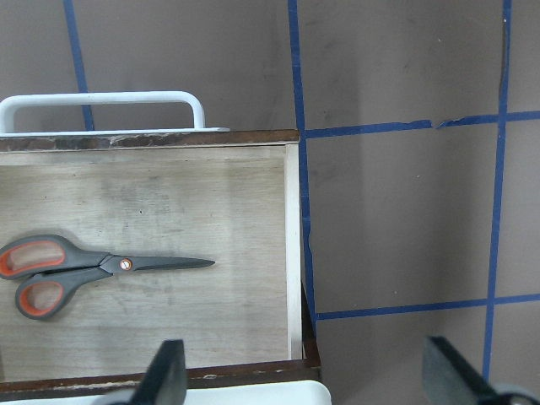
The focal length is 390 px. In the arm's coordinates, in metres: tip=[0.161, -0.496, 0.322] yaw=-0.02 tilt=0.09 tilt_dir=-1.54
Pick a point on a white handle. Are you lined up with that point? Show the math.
White handle: at (13, 103)
Going straight down, the gripper lands at: (284, 230)
Gap right in the image ≈ -0.217 m
Gap up in the image ≈ 0.113 m
Image right, in the arm's axes = (cos(yaw), sin(yaw)) = (cos(-0.02), sin(-0.02)) = (1.000, -0.020)
Image up, in the arm's axes = (-sin(yaw), cos(yaw)) = (0.020, 1.000)
Move = gap right · image right + gap up · image up = -0.217 · (1.000, -0.020) + 0.113 · (0.020, 1.000) = (-0.215, 0.117) m
Target = tip + move = (0.161, -0.496) + (-0.215, 0.117) = (-0.054, -0.379) m
Distance to move = √((-0.215)² + 0.117²) = 0.245 m
Lined up (within 0.02 m)? 0.245 ≥ 0.02, so no
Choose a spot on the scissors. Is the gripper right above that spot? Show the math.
Scissors: at (59, 267)
Going straight down, the gripper lands at: (284, 230)
Gap right in the image ≈ -0.206 m
Gap up in the image ≈ -0.033 m
Image right, in the arm's axes = (cos(yaw), sin(yaw)) = (cos(-0.02), sin(-0.02)) = (1.000, -0.020)
Image up, in the arm's axes = (-sin(yaw), cos(yaw)) = (0.020, 1.000)
Move = gap right · image right + gap up · image up = -0.206 · (1.000, -0.020) + (-0.033) · (0.020, 1.000) = (-0.207, -0.029) m
Target = tip + move = (0.161, -0.496) + (-0.207, -0.029) = (-0.046, -0.525) m
Distance to move = √((-0.207)² + (-0.029)²) = 0.209 m
Lined up (within 0.02 m)? 0.209 ≥ 0.02, so no
